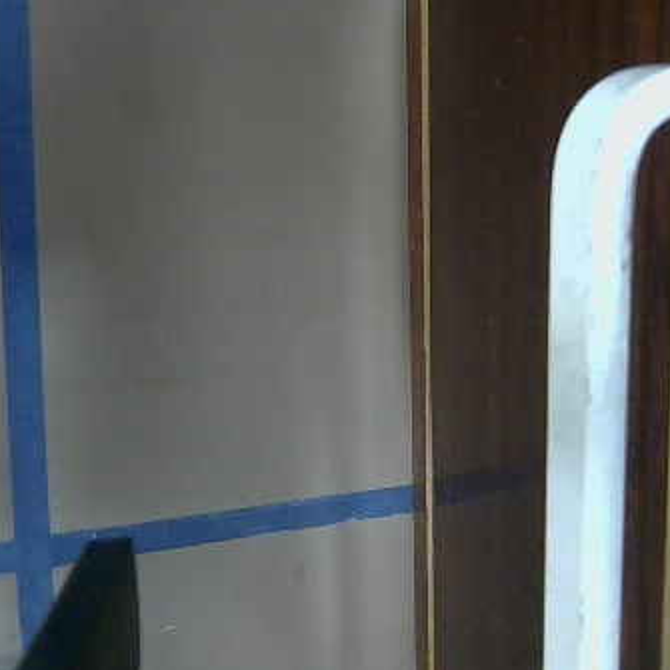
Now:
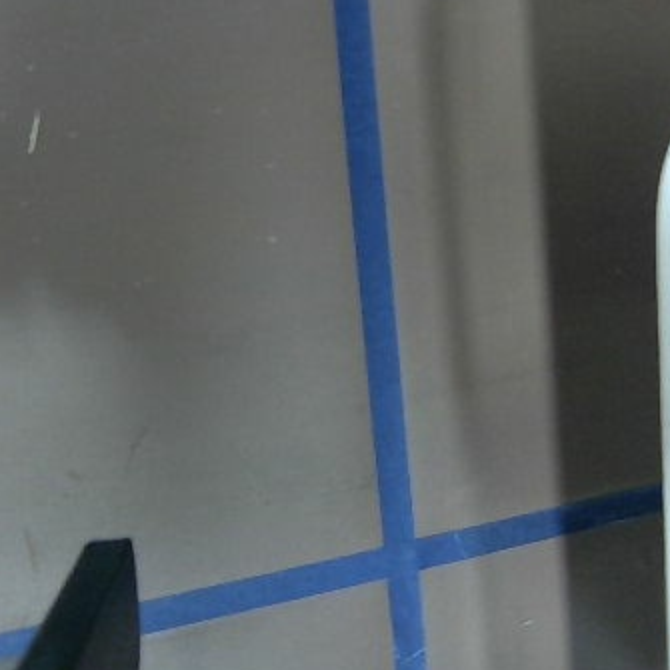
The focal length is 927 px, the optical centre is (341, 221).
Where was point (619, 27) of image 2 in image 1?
[291, 54]
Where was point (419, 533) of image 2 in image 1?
[54, 529]
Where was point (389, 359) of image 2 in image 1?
[30, 353]
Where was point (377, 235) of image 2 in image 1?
[24, 229]
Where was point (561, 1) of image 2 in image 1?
[231, 23]
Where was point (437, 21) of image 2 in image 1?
[99, 28]
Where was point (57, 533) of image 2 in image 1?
out of view
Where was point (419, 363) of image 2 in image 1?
[63, 359]
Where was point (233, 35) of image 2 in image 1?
out of view
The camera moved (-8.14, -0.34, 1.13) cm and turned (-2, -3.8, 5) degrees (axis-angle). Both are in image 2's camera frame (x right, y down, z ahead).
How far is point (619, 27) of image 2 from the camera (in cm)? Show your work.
Same point in image 1: (291, 54)
Lens distortion: small
With the camera's turn undone = (291, 54) rotated by (2, 3.8, -5) degrees = (336, 23)
Disparity in x = 336 - 619 = -283 px
Pixels from centre = 336 - 341 = -5 px
Depth = (focal length · move right - pixels from centre · move ahead) / disparity = (927 · (-8.14) - (-5) · 1.13) / (-283) = (-7545.78 - (-5.65)) / (-283) = -7540.13 / (-283) = 26.6 cm
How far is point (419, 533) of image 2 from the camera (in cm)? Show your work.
Same point in image 1: (54, 529)
Lens distortion: small
With the camera's turn undone = (54, 529) rotated by (2, 3.8, -5) degrees = (148, 509)
Disparity in x = 148 - 419 = -271 px
Pixels from centre = 148 - 341 = -193 px
Depth = (focal length · move right - pixels from centre · move ahead) / disparity = (927 · (-8.14) - (-193) · 1.13) / (-271) = (-7545.78 - (-218.09)) / (-271) = -7327.69 / (-271) = 27.0 cm
